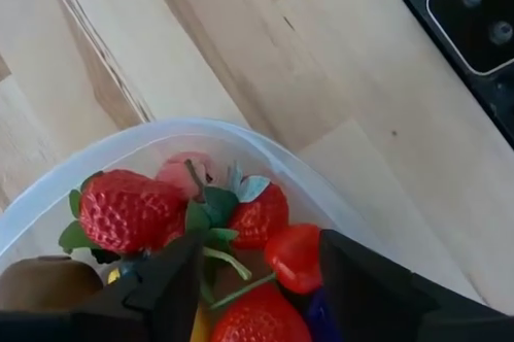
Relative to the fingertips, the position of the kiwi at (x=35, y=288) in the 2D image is lower.
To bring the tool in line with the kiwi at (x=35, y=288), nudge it left.
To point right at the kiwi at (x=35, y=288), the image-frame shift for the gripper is down.
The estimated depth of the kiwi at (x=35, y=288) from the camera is 12 cm.
